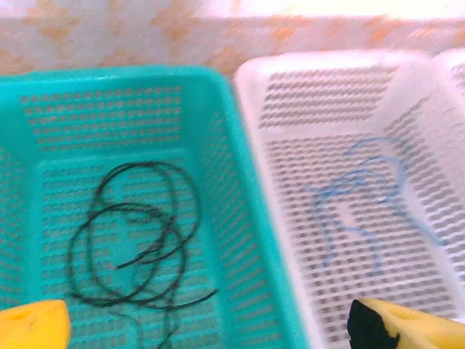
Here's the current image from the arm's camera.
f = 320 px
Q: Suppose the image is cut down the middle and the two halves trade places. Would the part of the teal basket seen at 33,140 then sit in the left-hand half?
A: No.
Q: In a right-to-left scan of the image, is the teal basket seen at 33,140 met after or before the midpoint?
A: After.
